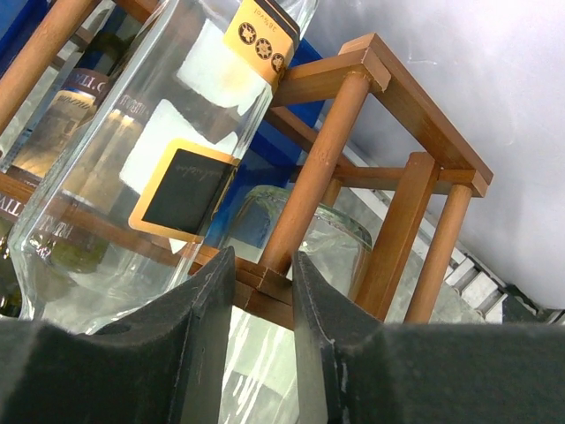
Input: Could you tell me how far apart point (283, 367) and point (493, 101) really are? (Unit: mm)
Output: The distance from point (283, 367) to point (493, 101) is 212 mm.
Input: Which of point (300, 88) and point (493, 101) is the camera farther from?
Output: Between point (300, 88) and point (493, 101), the more distant from the lens is point (493, 101).
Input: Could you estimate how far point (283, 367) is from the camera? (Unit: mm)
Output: The distance between the lens and point (283, 367) is 216 mm.
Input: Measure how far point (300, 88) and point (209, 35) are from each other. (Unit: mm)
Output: Measured point to point, point (300, 88) and point (209, 35) are 52 mm apart.
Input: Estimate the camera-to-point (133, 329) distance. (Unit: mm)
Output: Point (133, 329) has a depth from the camera of 73 mm.
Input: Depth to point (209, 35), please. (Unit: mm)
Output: Point (209, 35) lies at roughly 168 mm from the camera.
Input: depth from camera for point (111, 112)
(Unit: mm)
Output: The estimated depth of point (111, 112) from the camera is 149 mm.
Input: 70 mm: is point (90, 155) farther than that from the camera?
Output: yep
